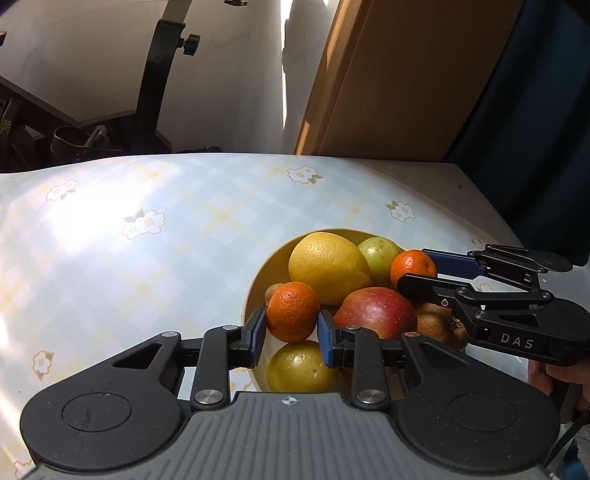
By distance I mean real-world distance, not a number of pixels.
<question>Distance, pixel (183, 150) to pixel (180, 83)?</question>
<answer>roughly 274 mm</answer>
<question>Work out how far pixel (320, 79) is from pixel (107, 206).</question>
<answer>roughly 333 mm</answer>
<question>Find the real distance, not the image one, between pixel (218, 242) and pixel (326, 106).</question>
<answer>roughly 254 mm</answer>
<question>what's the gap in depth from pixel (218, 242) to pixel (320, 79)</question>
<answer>roughly 103 mm</answer>
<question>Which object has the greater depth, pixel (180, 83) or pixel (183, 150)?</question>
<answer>pixel (183, 150)</answer>
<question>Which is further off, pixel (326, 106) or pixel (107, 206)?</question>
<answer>pixel (326, 106)</answer>
